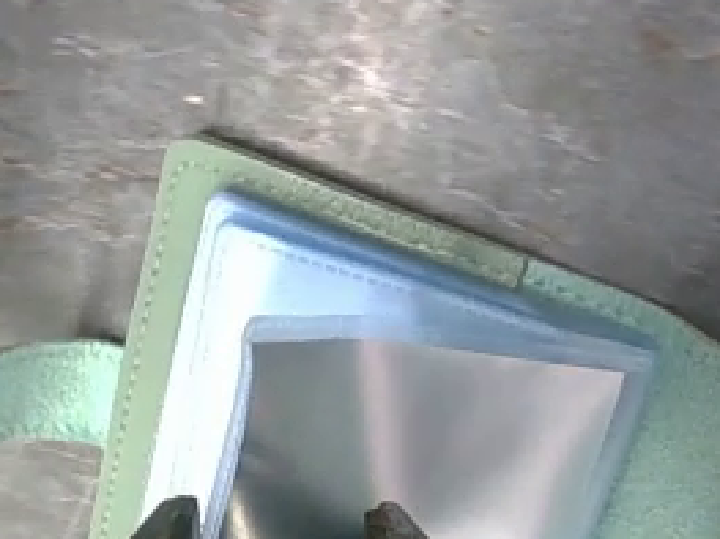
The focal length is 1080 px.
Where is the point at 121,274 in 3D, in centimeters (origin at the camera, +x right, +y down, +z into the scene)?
(-4.1, 0.1, 18.4)

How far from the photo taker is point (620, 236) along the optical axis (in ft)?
0.50

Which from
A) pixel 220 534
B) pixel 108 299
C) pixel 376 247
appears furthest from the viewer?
pixel 108 299

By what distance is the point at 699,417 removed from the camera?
0.15 meters

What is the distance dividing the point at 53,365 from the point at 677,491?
107 mm

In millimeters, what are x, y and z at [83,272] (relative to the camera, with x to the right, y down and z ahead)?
(-49, 1, 187)

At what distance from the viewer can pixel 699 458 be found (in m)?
0.15

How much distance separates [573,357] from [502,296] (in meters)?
0.01

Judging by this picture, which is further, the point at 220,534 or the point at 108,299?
the point at 108,299

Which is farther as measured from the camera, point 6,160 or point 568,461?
point 6,160

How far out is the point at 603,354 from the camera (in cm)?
15.2

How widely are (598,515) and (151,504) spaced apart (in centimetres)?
7.8

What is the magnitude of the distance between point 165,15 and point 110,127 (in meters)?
0.02

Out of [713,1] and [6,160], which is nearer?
[713,1]

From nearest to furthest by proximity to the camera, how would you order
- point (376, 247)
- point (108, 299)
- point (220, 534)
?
point (220, 534) → point (376, 247) → point (108, 299)

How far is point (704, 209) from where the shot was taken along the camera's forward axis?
0.15 metres

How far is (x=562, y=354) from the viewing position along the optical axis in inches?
5.93

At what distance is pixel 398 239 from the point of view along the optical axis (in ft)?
0.54

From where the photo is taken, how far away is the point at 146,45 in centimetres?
17.1

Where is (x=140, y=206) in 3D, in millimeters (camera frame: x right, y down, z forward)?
(-36, -10, 179)

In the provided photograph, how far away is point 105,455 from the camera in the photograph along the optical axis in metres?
0.19

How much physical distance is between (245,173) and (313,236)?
1.7 centimetres
